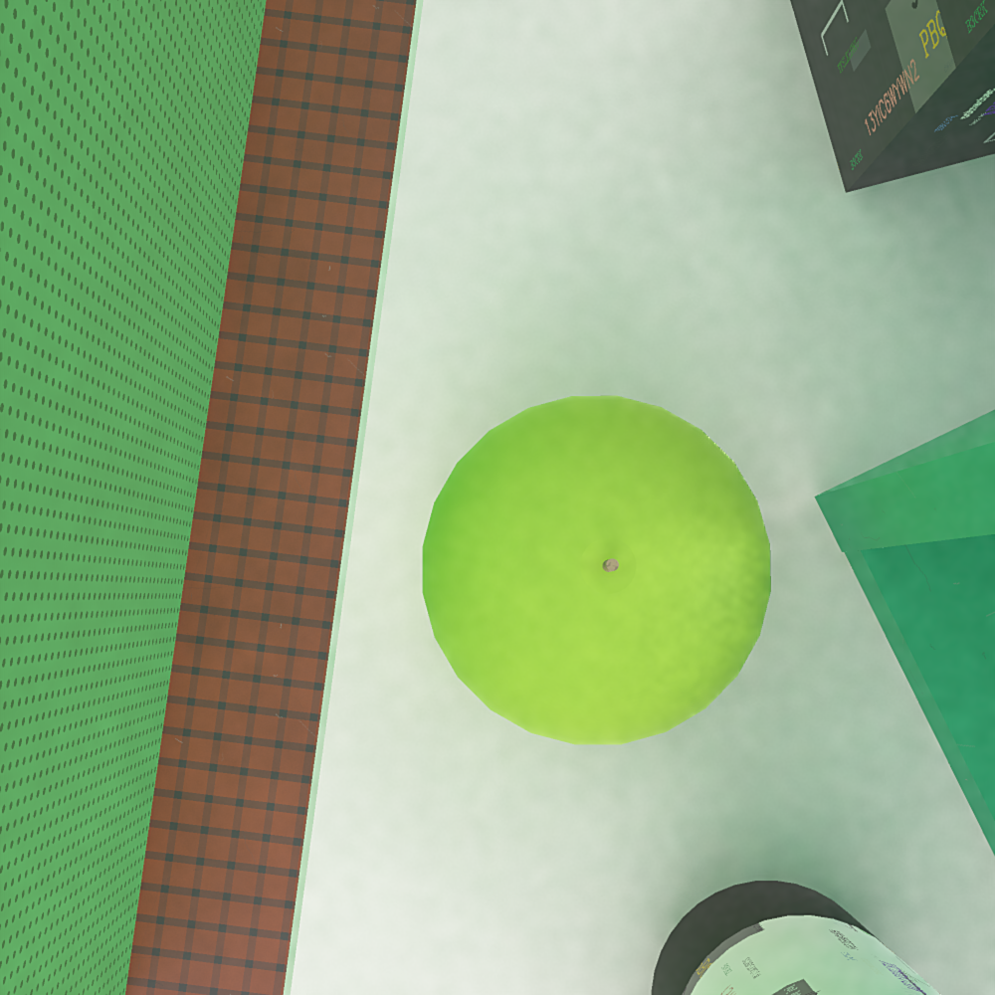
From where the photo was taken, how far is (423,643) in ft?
1.194

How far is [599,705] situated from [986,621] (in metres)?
0.112

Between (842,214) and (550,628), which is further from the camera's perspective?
(842,214)

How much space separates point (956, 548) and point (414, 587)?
0.137m

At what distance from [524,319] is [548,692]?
0.370 feet

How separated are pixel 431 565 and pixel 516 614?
2.8cm

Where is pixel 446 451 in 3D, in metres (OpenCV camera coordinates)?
(-0.013, -0.012, 0.367)

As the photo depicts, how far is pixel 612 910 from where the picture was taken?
1.180 ft

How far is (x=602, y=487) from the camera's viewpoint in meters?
0.295

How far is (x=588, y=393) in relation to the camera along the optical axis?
1.209 ft

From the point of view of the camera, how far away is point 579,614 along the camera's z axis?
0.292m

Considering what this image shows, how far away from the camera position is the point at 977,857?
361 millimetres

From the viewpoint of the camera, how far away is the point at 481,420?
368 mm

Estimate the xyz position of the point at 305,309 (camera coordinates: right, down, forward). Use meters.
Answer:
(-0.157, -0.154, 1.158)

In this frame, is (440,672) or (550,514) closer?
(550,514)

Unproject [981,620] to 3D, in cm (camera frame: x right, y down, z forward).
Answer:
(12.0, 3.0, 34.9)

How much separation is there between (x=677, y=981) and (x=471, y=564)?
113 mm

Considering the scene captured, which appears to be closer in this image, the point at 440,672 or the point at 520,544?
the point at 520,544

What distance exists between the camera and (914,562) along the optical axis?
13.77 inches

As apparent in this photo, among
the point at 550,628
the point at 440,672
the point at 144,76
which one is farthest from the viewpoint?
the point at 144,76

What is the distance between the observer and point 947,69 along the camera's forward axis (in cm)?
28.8

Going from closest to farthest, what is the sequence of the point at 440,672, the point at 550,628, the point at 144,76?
the point at 550,628, the point at 440,672, the point at 144,76

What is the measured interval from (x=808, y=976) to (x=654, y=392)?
0.155 meters
